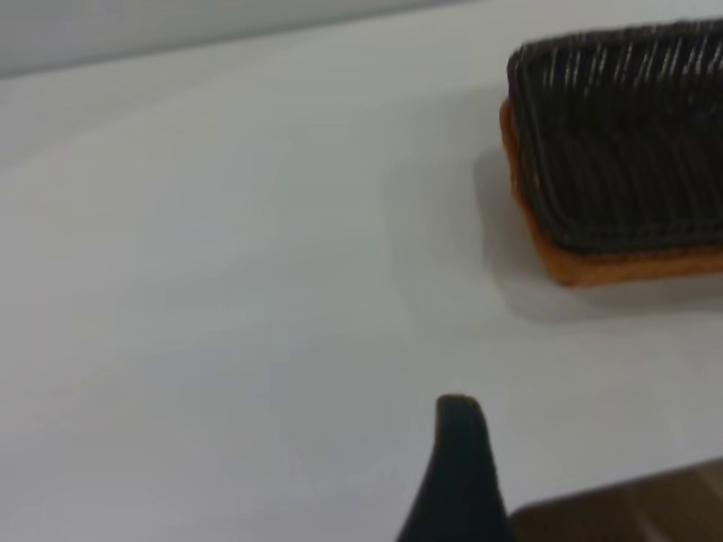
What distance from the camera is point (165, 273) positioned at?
630mm

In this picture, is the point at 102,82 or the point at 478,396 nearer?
the point at 478,396

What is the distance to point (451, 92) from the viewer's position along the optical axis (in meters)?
0.740

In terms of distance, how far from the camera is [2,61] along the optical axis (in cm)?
75.4

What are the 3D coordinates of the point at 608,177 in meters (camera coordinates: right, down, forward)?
(0.213, -0.091, 0.621)

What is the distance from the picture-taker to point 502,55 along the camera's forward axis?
76.7cm

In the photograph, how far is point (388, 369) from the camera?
577 millimetres

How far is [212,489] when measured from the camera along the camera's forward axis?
52.9 centimetres

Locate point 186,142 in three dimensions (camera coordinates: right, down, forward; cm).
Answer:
(-18.6, -14.0, 71.0)

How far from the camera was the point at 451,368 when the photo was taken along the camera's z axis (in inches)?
22.66

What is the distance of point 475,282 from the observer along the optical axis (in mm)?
618

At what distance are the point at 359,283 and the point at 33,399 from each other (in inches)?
11.25

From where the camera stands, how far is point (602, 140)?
648mm

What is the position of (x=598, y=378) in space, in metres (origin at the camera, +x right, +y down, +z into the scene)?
(0.186, 0.081, 0.567)

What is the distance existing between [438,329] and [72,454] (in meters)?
0.310

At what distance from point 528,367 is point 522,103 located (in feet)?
0.714

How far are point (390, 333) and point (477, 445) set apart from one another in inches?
19.23

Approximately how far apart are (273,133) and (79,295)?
24.8cm

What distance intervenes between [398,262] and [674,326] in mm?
242
